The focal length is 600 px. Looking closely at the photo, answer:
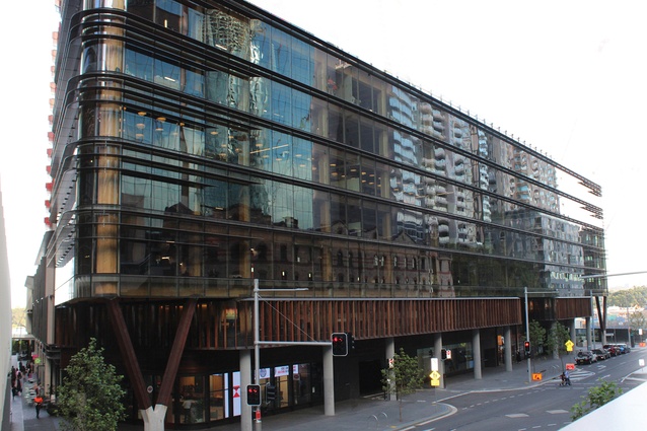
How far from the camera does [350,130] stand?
167 ft

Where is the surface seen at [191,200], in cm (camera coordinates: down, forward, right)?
(-94, 3722, -820)

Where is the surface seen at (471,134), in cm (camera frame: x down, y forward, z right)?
(-942, 6975, 1714)

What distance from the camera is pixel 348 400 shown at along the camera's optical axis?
50.1 m

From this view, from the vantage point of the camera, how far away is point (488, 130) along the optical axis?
73875 mm

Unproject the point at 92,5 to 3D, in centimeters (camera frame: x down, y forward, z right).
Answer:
(-1228, 3512, -1350)

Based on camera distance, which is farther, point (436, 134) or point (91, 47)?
point (436, 134)

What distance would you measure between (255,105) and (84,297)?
57.9 feet

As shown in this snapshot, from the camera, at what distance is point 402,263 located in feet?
180

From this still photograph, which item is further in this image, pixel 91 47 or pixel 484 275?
pixel 484 275

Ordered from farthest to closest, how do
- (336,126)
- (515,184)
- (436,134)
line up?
(515,184) → (436,134) → (336,126)

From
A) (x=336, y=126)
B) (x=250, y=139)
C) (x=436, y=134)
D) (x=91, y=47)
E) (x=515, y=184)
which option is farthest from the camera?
(x=515, y=184)

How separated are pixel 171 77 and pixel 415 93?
2974cm

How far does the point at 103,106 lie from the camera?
3412 cm

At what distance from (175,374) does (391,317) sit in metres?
20.6

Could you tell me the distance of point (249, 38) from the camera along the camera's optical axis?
42.7 meters

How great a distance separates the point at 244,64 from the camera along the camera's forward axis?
137 feet

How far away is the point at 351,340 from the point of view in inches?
1154

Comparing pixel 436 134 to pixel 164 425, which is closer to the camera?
pixel 164 425

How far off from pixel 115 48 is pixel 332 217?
819 inches

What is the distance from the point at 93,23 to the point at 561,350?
68214 millimetres

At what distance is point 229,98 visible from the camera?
133 feet

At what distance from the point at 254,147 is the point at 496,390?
104 feet
